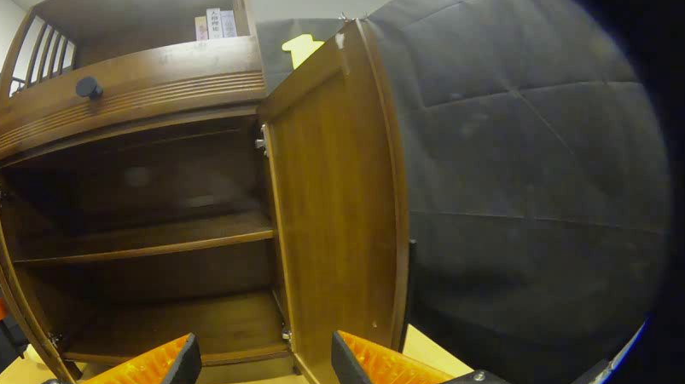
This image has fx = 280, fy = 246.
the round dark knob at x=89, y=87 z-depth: 252 mm
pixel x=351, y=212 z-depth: 227 mm
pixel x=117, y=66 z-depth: 295 mm
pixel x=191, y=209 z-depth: 644 mm
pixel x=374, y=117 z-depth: 176 mm
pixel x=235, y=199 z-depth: 695 mm
